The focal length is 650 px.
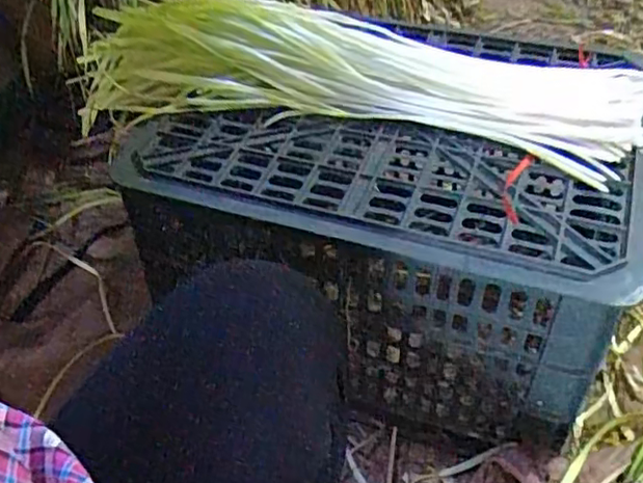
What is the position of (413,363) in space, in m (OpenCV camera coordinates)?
(0.095, 0.125, 0.674)

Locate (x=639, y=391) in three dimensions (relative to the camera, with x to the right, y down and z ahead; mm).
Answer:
(372, 175, 773)

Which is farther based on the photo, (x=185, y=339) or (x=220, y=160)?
(x=185, y=339)

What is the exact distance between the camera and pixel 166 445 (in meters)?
0.875

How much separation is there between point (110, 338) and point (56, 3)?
1.519 ft

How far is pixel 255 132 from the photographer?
66.2 centimetres

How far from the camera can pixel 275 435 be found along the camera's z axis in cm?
81.6

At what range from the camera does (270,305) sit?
0.711 m

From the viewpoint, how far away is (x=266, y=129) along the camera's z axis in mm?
661

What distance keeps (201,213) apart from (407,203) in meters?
0.197

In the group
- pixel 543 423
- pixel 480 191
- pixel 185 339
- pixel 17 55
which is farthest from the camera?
pixel 17 55

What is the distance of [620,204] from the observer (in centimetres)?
56.9

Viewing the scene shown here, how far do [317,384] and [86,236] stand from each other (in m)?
0.454

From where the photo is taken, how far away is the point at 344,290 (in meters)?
0.635

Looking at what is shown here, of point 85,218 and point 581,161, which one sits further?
point 85,218

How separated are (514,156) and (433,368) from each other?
22.4 centimetres

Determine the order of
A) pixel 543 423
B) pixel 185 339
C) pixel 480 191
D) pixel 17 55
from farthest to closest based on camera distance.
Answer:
1. pixel 17 55
2. pixel 185 339
3. pixel 543 423
4. pixel 480 191

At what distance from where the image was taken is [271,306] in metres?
0.710

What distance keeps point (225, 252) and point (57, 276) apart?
0.407 m

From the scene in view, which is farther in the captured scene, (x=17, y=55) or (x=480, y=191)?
(x=17, y=55)

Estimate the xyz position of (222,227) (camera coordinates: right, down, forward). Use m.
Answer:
(-0.095, -0.013, 0.629)

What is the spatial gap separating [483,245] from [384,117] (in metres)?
0.184

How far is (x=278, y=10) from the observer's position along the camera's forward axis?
0.681 meters
